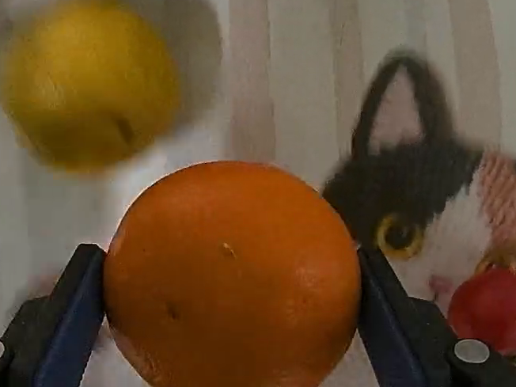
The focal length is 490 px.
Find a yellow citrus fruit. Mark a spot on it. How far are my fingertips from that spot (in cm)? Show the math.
Where the fingertips would meet: at (230, 263), depth ≈ 12.9 cm
Yellow citrus fruit: at (87, 81), depth ≈ 13.4 cm
Ahead = object depth − fingertip depth = 13.4 − 12.9 = 0.5 cm
Right of the fingertips ≈ -4.0 cm
Down from the fingertips ≈ -5.0 cm
Distance = √(ahead² + right² + down²) = √(0.5² + (-4.0)² + (-5.0)²) = 6.4 cm
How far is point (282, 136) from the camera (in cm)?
17.3
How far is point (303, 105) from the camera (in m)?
0.171
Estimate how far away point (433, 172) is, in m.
0.154
